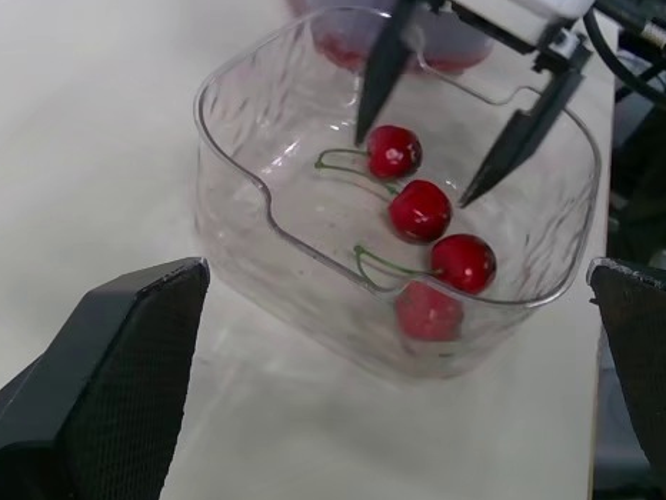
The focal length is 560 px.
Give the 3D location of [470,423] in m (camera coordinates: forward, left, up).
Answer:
(0.230, -0.057, -0.071)

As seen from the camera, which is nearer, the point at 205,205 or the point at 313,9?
the point at 205,205

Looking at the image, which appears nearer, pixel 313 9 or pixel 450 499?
pixel 450 499

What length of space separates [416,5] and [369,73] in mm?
42

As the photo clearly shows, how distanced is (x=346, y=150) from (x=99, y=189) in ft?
0.43

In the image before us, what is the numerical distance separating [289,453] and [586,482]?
0.409 ft

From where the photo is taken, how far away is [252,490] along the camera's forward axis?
7.56 inches

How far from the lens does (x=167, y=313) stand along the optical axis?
0.270 ft

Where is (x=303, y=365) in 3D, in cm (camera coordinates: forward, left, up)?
(22.7, 1.1, -4.6)

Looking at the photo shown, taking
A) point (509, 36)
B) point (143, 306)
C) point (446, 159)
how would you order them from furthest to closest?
point (446, 159)
point (509, 36)
point (143, 306)

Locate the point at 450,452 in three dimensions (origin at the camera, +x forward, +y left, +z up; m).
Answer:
(0.220, -0.047, -0.079)

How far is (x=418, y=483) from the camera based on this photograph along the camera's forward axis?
20.9 centimetres

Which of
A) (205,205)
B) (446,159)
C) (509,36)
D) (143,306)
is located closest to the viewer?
(143,306)

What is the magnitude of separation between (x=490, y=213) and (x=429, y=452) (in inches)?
5.75

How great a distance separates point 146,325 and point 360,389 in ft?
0.54

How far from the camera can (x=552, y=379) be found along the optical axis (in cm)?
25.6

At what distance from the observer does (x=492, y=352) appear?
10.06 inches

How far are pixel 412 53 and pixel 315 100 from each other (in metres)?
0.08

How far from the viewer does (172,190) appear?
261 millimetres

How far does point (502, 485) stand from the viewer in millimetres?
218

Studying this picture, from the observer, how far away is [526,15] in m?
0.17

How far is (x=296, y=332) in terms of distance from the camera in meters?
0.23

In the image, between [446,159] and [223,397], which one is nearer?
[223,397]
